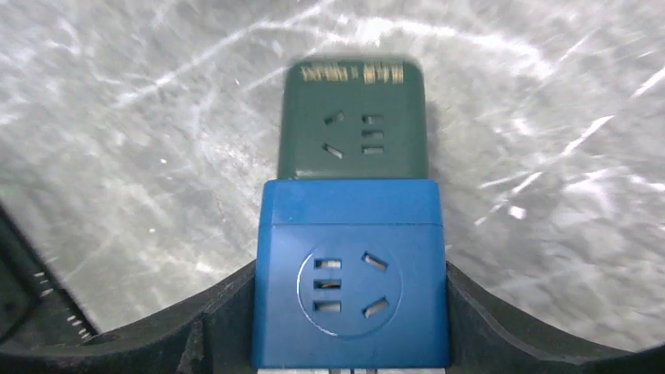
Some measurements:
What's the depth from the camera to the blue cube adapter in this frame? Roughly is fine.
116 millimetres from the camera.

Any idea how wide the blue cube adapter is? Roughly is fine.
That'd be about 57 millimetres.

